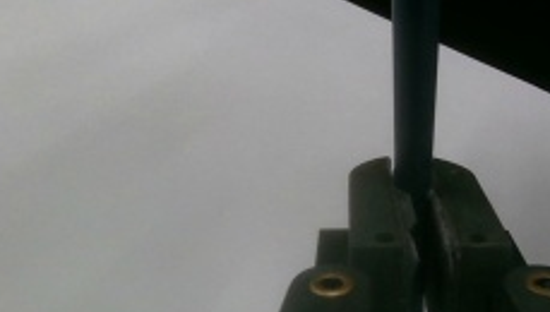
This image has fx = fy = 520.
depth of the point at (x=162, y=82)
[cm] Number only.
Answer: 29.8
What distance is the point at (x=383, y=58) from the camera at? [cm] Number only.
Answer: 38.9
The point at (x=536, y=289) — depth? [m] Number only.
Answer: 0.064
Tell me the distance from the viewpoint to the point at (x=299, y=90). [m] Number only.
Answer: 0.325
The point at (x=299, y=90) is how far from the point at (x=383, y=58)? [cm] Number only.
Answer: 9.8
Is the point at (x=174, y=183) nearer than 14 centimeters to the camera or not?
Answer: No
